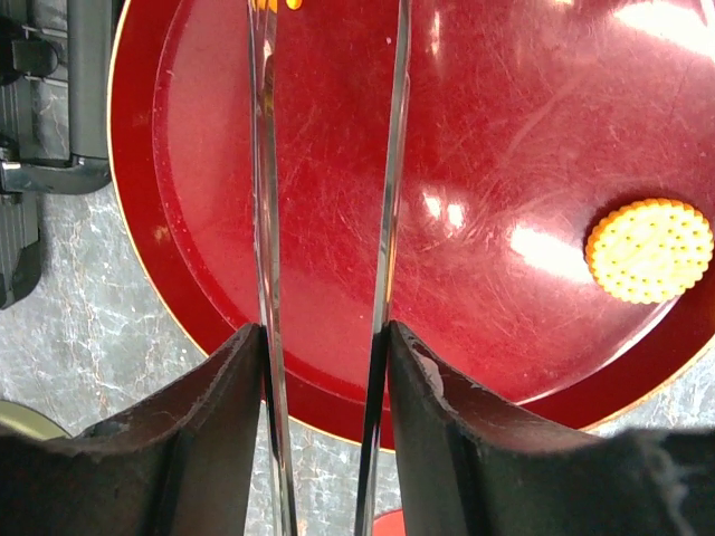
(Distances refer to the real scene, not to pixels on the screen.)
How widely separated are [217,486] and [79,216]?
28.1 centimetres

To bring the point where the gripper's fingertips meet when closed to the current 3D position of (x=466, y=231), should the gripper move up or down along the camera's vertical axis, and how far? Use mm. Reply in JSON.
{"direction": "up", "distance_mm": 37}

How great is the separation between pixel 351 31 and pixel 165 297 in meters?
0.175

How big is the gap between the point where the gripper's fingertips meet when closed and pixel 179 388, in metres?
0.063

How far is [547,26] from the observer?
200 millimetres

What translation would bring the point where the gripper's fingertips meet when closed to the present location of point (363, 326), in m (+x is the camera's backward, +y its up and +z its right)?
(-0.130, -0.015, 0.014)

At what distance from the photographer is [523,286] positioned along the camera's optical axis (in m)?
0.247

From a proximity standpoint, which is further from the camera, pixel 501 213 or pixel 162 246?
pixel 162 246

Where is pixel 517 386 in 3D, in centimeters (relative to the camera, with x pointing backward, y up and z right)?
(-27.1, -6.6, 8.8)

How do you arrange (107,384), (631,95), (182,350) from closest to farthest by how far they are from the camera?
(631,95) < (182,350) < (107,384)

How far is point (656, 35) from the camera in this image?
0.193m

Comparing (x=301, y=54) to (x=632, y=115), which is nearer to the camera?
(x=632, y=115)

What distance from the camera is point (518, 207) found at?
231 mm

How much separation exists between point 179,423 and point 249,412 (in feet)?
0.129

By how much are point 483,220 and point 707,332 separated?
10.5cm

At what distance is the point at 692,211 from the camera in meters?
0.206

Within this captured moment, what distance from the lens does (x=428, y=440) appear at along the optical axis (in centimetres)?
8.0

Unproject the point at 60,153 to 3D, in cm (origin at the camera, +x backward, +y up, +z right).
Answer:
(-28.5, 7.0, -18.3)

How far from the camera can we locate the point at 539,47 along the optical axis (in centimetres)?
20.3

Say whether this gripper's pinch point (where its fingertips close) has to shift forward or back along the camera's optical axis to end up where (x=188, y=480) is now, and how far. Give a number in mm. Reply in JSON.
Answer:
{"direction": "back", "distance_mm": 86}

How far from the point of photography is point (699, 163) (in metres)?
0.207

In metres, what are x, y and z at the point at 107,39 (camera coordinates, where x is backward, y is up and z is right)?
(-0.229, 0.112, -0.123)

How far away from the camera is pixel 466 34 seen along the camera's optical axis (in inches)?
8.17

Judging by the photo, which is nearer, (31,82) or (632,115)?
(632,115)

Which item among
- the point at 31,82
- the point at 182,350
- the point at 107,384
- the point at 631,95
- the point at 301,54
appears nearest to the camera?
the point at 631,95

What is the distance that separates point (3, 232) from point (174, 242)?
0.333 ft

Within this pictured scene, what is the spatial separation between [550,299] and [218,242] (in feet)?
0.601
